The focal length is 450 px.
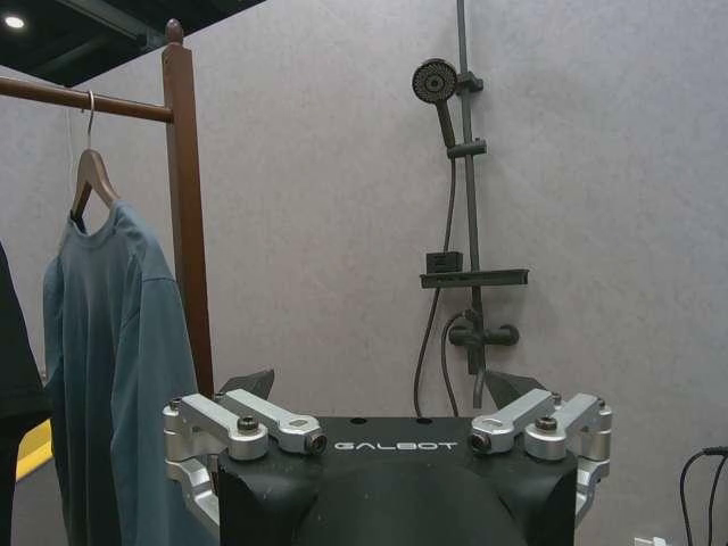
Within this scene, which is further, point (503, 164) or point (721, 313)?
point (503, 164)

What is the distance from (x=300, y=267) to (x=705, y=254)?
117.6 cm

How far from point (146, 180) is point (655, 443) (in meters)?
2.12

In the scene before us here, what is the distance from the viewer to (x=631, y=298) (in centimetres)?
112.1

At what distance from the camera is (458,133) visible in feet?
4.32

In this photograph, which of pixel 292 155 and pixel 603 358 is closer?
pixel 603 358

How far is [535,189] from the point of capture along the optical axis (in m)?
1.23

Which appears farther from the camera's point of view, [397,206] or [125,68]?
[125,68]

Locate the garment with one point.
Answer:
(108,363)

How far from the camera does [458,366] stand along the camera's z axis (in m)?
1.33

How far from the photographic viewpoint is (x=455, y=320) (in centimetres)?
131.1

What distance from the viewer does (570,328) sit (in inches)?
46.84

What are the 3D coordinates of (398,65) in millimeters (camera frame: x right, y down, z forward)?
(129, -672, 1417)

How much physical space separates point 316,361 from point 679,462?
1.07m

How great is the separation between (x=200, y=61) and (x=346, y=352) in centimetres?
130.8

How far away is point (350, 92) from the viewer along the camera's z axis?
1502mm

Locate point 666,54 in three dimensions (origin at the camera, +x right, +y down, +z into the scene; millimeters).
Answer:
(752, -542, 1080)

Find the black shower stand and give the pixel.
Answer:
(473,229)

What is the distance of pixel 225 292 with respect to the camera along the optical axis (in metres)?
1.79
